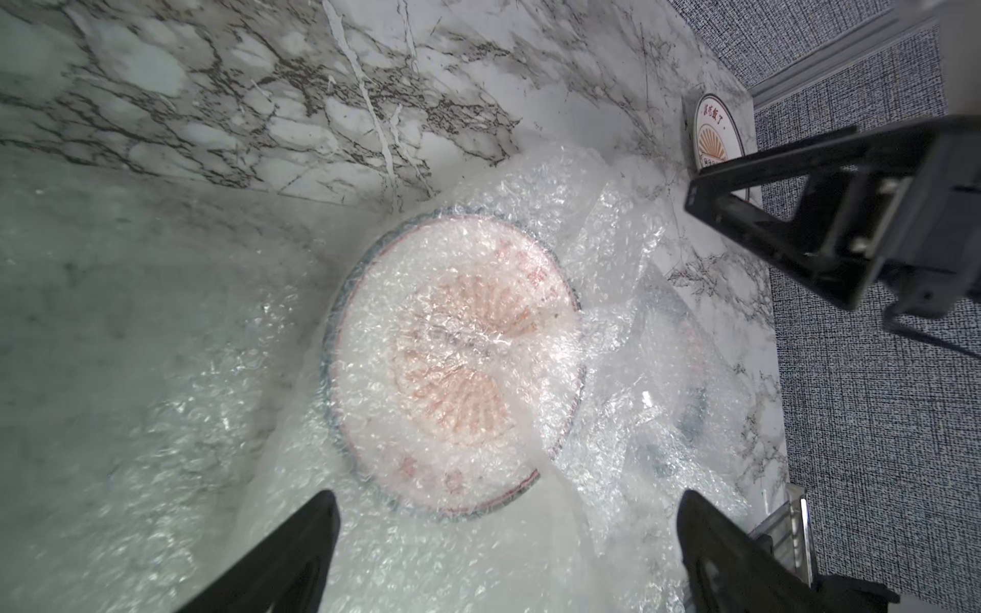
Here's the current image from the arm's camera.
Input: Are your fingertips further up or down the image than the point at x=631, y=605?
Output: Up
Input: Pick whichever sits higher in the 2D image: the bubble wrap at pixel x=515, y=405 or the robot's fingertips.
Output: The bubble wrap at pixel x=515, y=405
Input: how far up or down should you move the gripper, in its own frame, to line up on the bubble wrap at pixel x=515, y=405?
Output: 0.070 meters down
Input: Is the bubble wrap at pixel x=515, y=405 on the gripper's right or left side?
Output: Right
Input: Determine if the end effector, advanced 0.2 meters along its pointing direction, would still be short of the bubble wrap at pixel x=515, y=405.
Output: No
